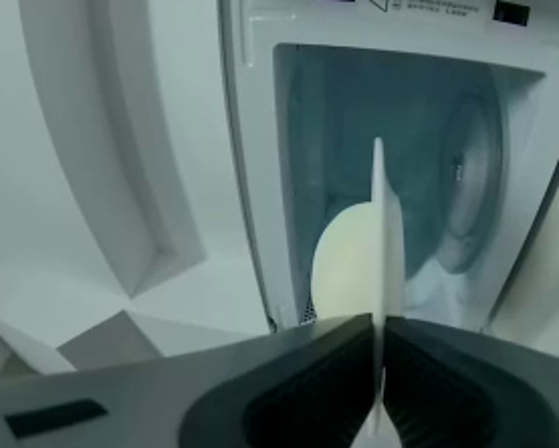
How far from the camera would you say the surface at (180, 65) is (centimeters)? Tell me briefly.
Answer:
The z-distance from the camera to the surface at (180, 65) is 54.0cm.
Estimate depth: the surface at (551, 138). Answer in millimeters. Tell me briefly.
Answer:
The z-distance from the camera to the surface at (551, 138) is 147mm.
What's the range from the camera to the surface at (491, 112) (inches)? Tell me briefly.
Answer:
The z-distance from the camera to the surface at (491, 112) is 8.2in.
